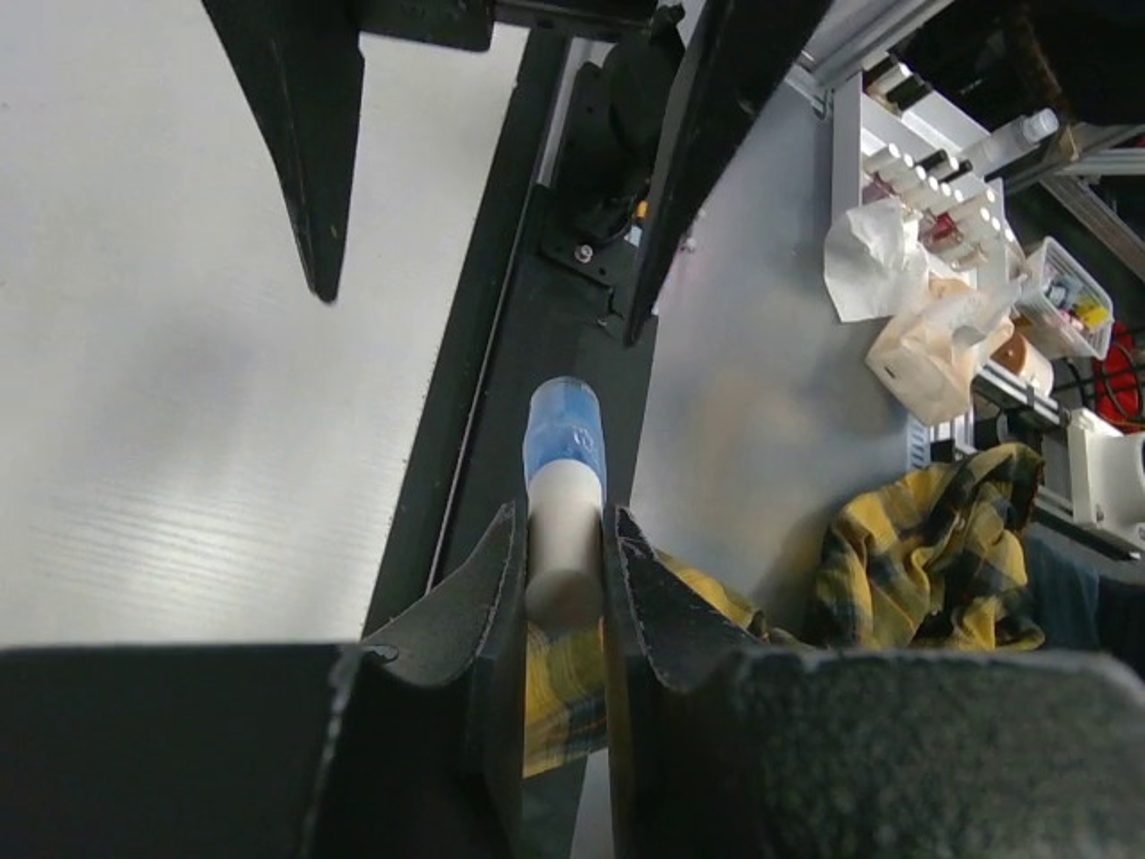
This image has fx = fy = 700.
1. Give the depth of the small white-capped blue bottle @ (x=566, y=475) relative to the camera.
The depth of the small white-capped blue bottle @ (x=566, y=475) is 15.7 cm.
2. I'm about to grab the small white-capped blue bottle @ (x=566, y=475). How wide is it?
A grasp on the small white-capped blue bottle @ (x=566, y=475) requires a jaw opening of about 1.5 cm.
